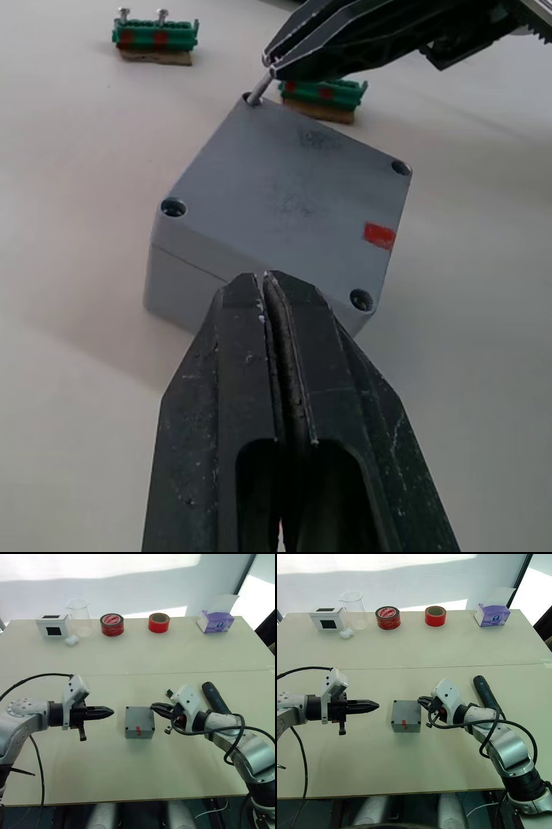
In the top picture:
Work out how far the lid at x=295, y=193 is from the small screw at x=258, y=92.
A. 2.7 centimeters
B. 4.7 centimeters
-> B
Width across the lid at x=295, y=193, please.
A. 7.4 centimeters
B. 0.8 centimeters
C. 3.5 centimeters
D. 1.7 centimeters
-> A
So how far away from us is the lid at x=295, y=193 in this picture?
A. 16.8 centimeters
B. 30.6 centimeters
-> A
